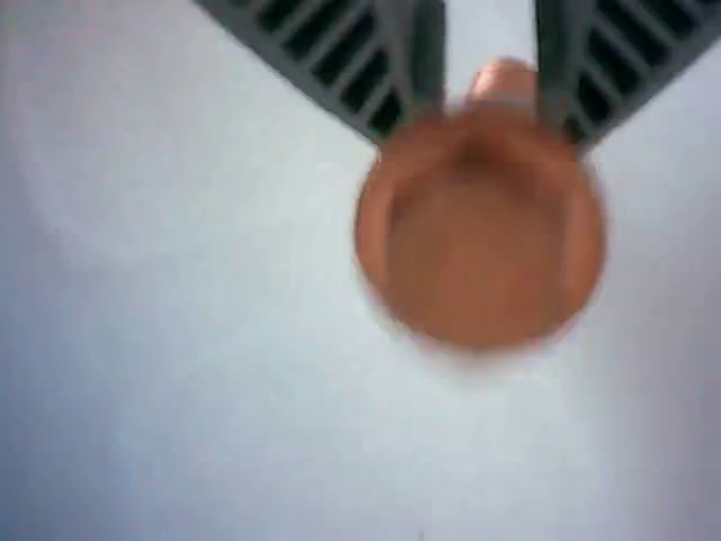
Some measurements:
camera range to pixel 68,242: 15.6 cm.
